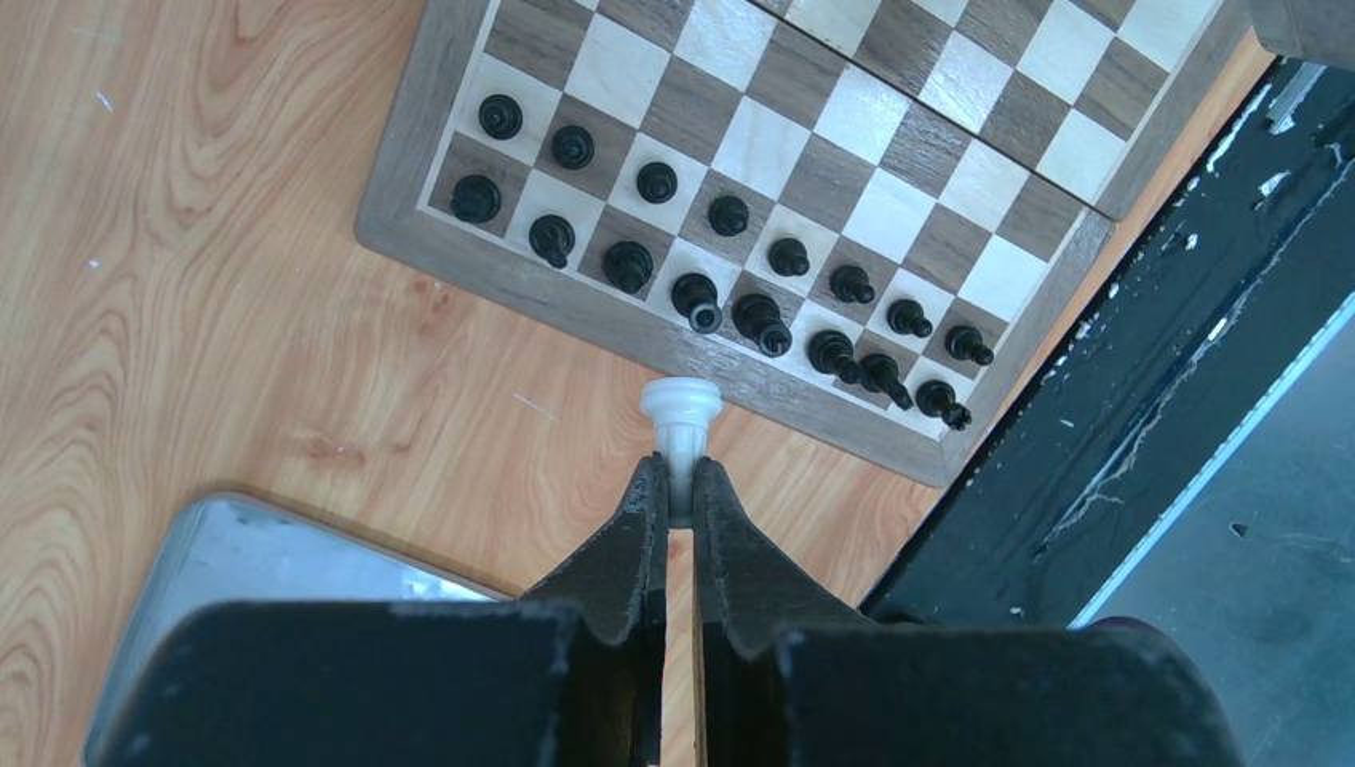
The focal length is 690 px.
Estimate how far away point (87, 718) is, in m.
0.354
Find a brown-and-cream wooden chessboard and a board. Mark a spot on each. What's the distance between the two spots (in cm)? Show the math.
Brown-and-cream wooden chessboard: at (868, 158), depth ≈ 27.7 cm
Board: at (703, 88), depth ≈ 26.0 cm
Gap across the image ≈ 7.0 cm
Depth gap = 27.7 − 26.0 = 1.7 cm
Total distance = √(gap across the image² + depth gap²) = √(7.0² + 1.7²) = 7.2 cm
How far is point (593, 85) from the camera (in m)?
0.255
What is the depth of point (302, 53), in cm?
26.2
